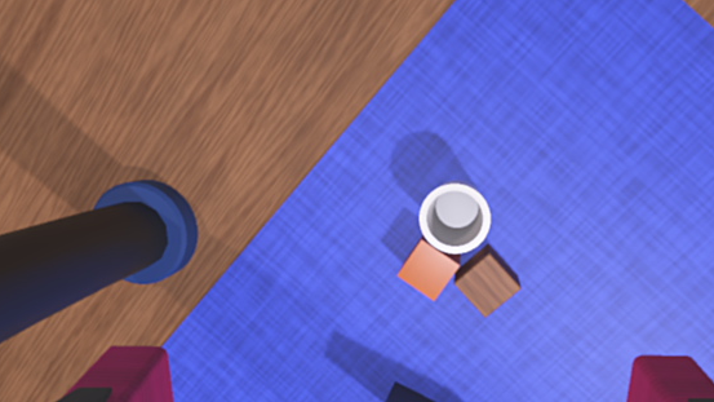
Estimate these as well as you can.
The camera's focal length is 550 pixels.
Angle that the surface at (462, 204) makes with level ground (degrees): 0
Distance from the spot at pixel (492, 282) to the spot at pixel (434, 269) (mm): 45
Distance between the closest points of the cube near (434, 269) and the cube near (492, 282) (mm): 4
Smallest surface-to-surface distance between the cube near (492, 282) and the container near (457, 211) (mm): 16
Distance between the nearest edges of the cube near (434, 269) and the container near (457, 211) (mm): 8
